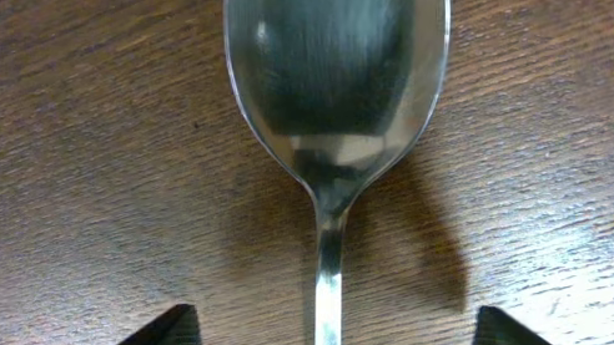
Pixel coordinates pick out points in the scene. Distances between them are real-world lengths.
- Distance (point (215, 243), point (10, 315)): 7 cm
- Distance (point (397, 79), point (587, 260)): 7 cm
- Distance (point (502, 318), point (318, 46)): 7 cm
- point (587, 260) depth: 9 cm
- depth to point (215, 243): 10 cm
